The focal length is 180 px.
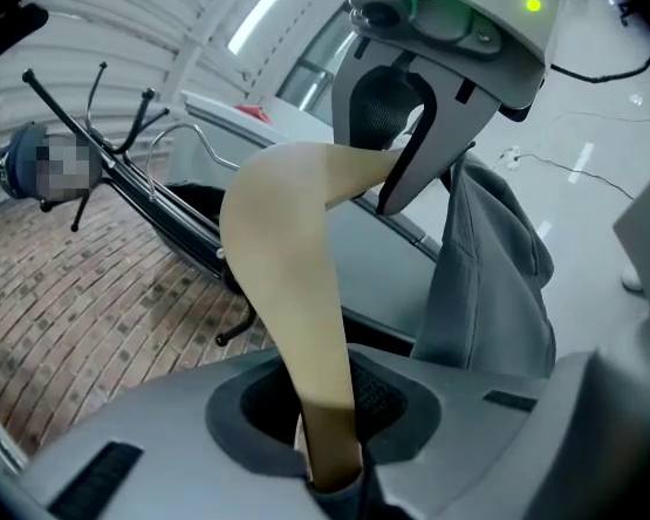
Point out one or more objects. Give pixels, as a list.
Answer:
- ceiling light (260, 13)
- hanger (292, 265)

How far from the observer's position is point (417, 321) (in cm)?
73.7

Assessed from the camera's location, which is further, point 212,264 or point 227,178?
point 227,178

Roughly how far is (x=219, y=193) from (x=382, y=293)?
0.598 metres

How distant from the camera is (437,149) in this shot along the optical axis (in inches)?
2.96

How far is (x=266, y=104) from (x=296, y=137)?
874 mm

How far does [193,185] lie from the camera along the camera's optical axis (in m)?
0.243

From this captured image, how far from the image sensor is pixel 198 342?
45.9cm

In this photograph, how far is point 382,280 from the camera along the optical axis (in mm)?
609

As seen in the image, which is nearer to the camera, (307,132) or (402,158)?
(402,158)

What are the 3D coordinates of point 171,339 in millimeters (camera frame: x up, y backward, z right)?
(-248, -410, -468)

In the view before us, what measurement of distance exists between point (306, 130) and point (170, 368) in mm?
3638

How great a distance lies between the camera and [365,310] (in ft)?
2.293

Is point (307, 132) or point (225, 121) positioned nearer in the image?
point (225, 121)

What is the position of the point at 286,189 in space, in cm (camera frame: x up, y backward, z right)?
(3.9, -9.1, -2.1)

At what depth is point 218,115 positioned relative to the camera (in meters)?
0.324

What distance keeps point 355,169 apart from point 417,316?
802mm

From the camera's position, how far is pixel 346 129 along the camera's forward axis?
10.5 cm
